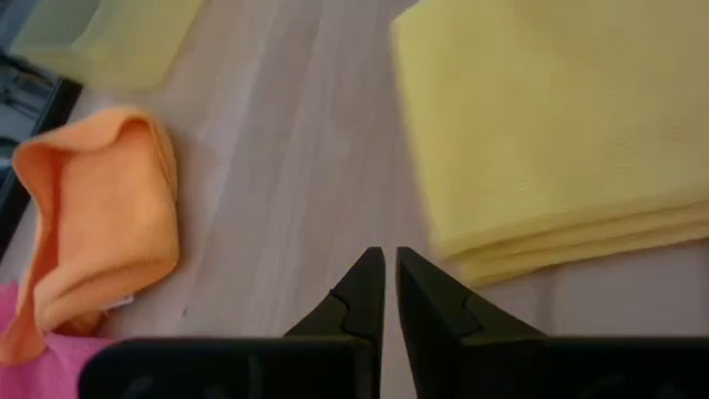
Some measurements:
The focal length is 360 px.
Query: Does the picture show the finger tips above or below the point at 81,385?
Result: above
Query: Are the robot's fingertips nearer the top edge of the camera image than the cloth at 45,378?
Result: yes
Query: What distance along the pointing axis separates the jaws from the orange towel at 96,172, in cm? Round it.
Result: 15cm
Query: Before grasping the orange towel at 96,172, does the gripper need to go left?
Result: yes
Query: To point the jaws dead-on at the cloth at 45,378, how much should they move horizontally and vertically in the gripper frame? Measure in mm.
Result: left: 217mm, down: 135mm
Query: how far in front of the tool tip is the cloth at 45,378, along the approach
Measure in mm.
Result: 84mm
